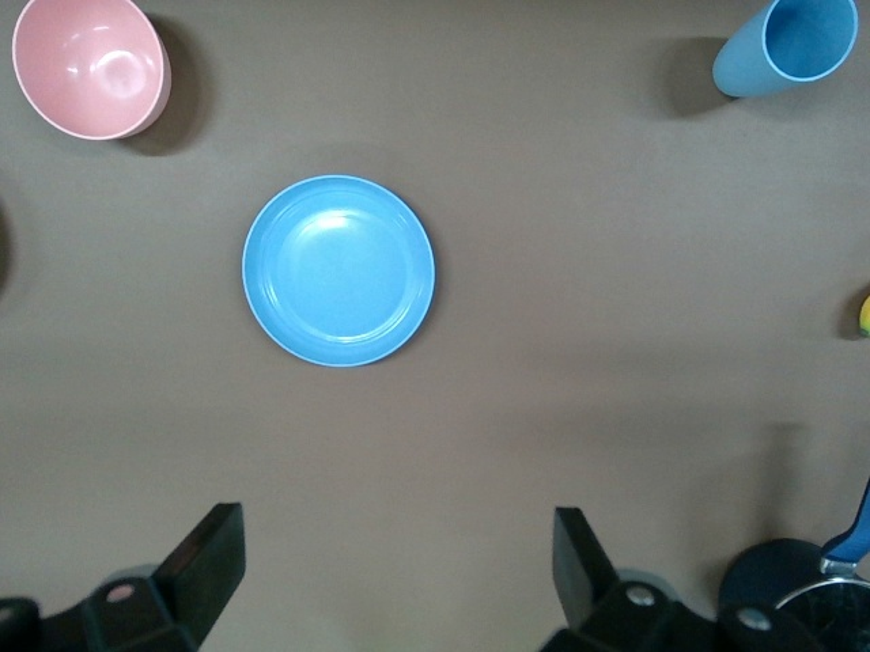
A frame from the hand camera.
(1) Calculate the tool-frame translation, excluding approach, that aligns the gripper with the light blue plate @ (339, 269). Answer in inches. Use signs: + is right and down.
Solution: -3.6, -3.0
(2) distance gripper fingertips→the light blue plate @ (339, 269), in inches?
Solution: 16.7
